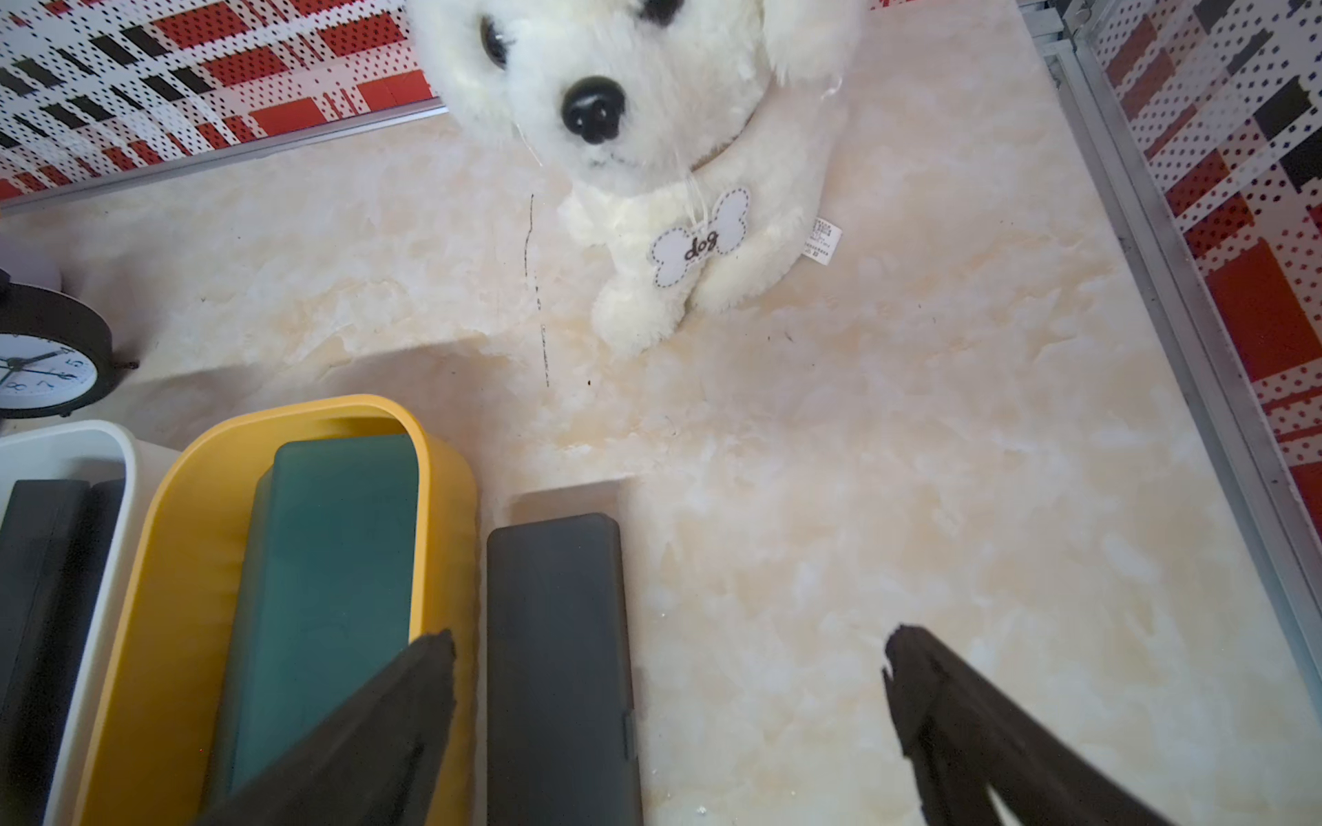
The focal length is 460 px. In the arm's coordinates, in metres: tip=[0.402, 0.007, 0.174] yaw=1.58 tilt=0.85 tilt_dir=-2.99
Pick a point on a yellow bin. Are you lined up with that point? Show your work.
Yellow bin: at (149, 749)
Spot straight below the gripper: (718, 630)
Error right in the picture ≈ -0.278 m
Error up in the picture ≈ -0.051 m
Picture right, in the arm's axes = (cos(yaw), sin(yaw)) = (cos(1.58), sin(1.58)) = (-0.009, 1.000)
Picture up, in the arm's axes = (-sin(yaw), cos(yaw)) = (-1.000, -0.009)
Move = error right × picture right + error up × picture up = -0.278 × (-0.009, 1.000) + (-0.051) × (-1.000, -0.009) = (0.054, -0.278) m
New position = tip + move = (0.402, 0.007) + (0.054, -0.278) = (0.456, -0.271) m
Distance to move = √(0.054² + (-0.278)²) = 0.283 m
Lined up (within 0.02 m)? 0.283 ≥ 0.02, so no
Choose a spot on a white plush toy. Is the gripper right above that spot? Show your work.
White plush toy: at (682, 101)
Spot straight below the gripper: (718, 630)
Error right in the picture ≈ 0.005 m, ignoring height (the point only appears left of the landing spot because of the viewpoint)
Error up in the picture ≈ 0.143 m
Picture right, in the arm's axes = (cos(yaw), sin(yaw)) = (cos(1.58), sin(1.58)) = (-0.009, 1.000)
Picture up, in the arm's axes = (-sin(yaw), cos(yaw)) = (-1.000, -0.009)
Move = error right × picture right + error up × picture up = 0.005 × (-0.009, 1.000) + 0.143 × (-1.000, -0.009) = (-0.143, 0.004) m
New position = tip + move = (0.402, 0.007) + (-0.143, 0.004) = (0.259, 0.011) m
Distance to move = √((-0.143)² + 0.004²) = 0.143 m
Lined up (within 0.02 m)? 0.143 ≥ 0.02, so no
